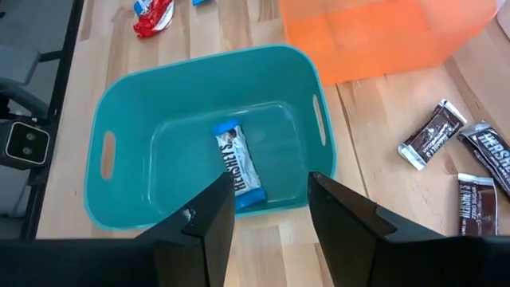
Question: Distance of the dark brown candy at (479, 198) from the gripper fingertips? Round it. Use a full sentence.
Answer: The separation between the fingertips and the dark brown candy at (479, 198) measures 0.22 m.

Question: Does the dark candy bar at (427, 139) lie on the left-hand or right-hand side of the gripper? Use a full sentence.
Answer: The side of the gripper that the dark candy bar at (427, 139) is on is the right.

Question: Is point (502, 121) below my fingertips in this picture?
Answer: No.

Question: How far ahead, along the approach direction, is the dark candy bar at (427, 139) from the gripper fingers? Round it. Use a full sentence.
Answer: The remaining forward travel before the fingers are even with the dark candy bar at (427, 139) is 0.13 m.

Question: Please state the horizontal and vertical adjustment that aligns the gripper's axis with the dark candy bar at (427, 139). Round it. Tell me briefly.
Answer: Move the gripper 0.15 m right and 0.03 m down.

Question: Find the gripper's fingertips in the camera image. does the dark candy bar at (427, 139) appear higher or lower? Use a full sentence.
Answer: The dark candy bar at (427, 139) is higher in the camera image.

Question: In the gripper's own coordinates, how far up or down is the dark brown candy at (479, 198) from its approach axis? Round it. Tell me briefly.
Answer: The gripper should go 0.07 m down.

